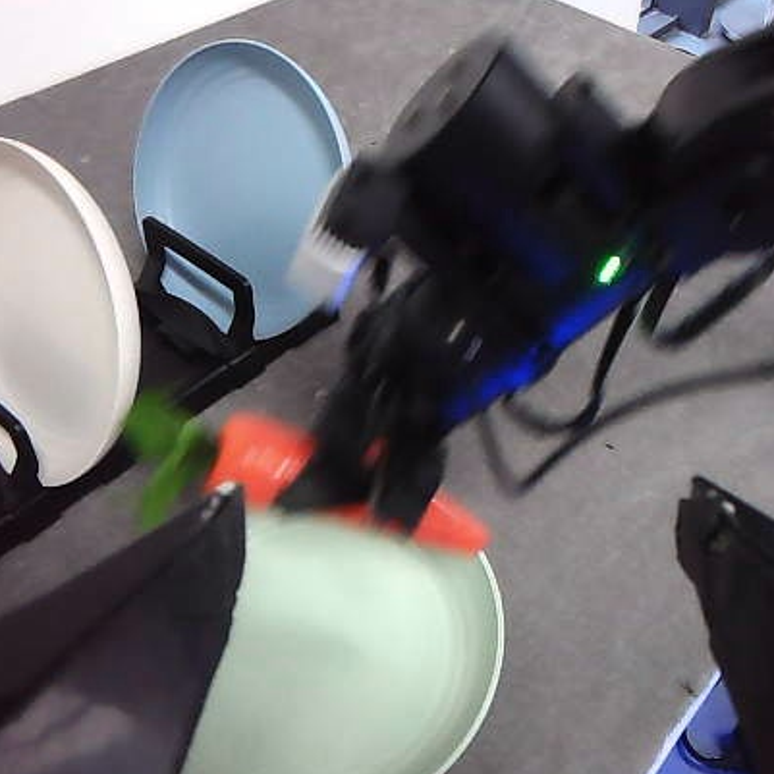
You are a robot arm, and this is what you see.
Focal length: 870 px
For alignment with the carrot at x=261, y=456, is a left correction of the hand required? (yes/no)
yes

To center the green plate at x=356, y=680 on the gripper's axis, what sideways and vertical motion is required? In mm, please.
It's 58mm left and 263mm down.

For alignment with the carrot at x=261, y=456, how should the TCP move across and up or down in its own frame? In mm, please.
Shift 86mm left and 107mm down.

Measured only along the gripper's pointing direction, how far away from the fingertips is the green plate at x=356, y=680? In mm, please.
The green plate at x=356, y=680: 256mm.

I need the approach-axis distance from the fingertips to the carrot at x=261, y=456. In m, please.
Estimated 0.214m.

